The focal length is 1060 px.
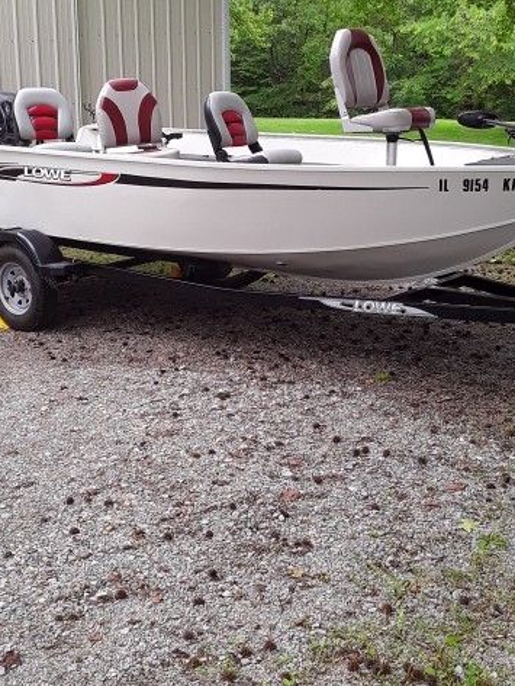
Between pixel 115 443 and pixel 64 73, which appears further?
pixel 64 73

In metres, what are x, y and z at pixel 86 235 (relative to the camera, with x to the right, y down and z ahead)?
(-1.03, -0.65, 6.38)

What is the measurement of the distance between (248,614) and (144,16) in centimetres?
749

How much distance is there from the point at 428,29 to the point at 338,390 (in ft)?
70.9

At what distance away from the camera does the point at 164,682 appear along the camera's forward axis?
304cm

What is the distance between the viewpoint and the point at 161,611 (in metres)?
3.41

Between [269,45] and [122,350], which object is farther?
[269,45]

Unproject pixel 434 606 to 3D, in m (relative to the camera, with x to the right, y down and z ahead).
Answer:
(0.56, 0.83, 3.41)

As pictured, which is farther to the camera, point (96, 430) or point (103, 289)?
point (103, 289)

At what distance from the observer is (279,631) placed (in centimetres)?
328

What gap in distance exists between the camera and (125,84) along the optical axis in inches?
262

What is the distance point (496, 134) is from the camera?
2096 cm

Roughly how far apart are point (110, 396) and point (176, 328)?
1.43m

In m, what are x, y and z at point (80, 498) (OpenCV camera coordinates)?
(-0.70, 0.61, 4.25)

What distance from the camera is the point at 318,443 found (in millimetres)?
4813

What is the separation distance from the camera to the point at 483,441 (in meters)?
4.81

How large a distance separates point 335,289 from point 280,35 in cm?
3147

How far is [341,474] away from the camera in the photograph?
4.46m

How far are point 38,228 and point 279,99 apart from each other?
31325 millimetres

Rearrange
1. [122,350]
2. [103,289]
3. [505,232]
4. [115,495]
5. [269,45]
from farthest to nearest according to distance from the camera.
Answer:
[269,45]
[103,289]
[122,350]
[505,232]
[115,495]

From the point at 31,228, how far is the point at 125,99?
1002mm

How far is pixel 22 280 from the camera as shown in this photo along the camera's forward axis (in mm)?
6752

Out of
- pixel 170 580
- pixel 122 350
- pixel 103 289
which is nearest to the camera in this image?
pixel 170 580
